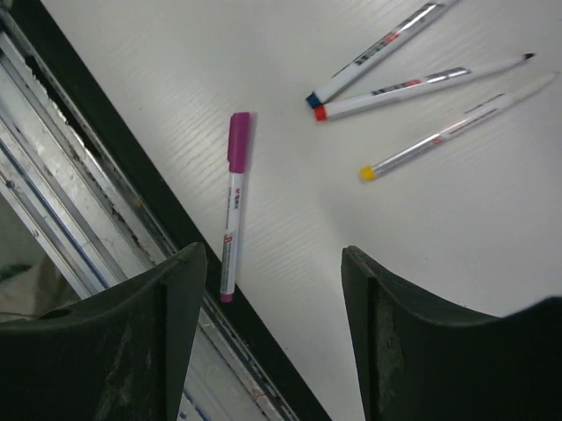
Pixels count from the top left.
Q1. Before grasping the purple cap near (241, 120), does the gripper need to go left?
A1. yes

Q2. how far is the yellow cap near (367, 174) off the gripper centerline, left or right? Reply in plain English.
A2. My estimate is 0.056m right.

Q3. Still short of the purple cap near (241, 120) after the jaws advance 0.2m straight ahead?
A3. no

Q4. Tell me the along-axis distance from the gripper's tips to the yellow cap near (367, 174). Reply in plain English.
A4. 0.082m.

